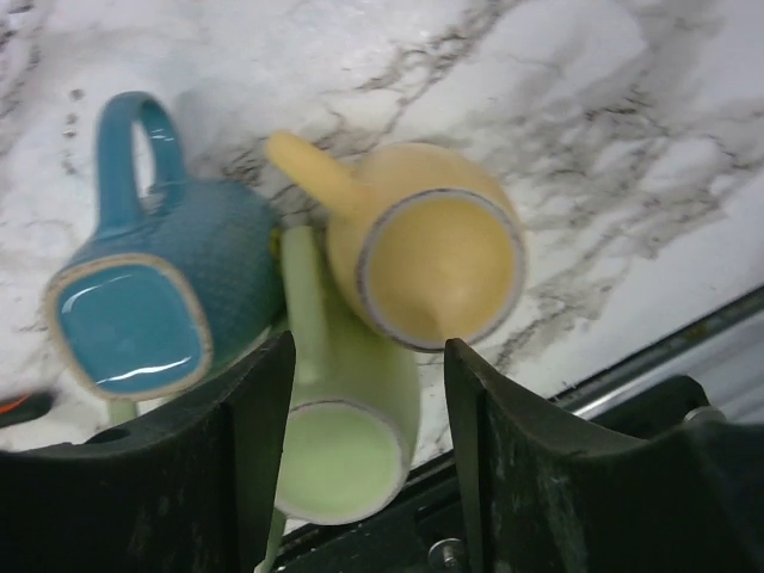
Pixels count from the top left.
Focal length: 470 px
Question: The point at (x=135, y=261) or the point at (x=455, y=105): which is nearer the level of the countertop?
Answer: The point at (x=455, y=105).

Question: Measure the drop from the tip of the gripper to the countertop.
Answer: 0.111 meters.

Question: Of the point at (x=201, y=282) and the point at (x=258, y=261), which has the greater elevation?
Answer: The point at (x=201, y=282).

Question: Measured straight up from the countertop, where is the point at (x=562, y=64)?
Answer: 0.000 meters.

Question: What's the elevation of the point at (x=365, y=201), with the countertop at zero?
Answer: 0.093 meters.

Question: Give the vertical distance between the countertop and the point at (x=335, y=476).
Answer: 0.101 meters.

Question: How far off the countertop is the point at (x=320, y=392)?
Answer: 0.100 meters.

